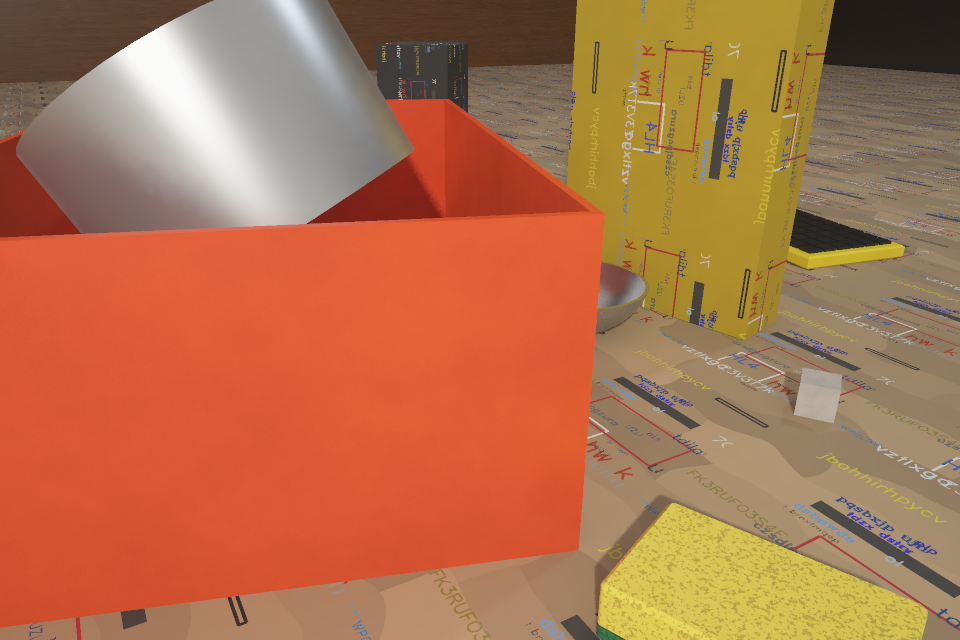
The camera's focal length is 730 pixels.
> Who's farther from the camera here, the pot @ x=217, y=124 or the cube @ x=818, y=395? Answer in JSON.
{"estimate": "cube"}
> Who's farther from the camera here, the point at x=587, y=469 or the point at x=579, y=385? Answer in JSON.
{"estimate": "point at x=587, y=469"}
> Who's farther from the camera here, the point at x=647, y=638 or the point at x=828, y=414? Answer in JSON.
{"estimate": "point at x=828, y=414"}
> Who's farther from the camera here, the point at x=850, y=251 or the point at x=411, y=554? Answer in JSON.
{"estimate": "point at x=850, y=251"}
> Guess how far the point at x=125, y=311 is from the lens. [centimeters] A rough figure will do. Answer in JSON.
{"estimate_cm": 27}
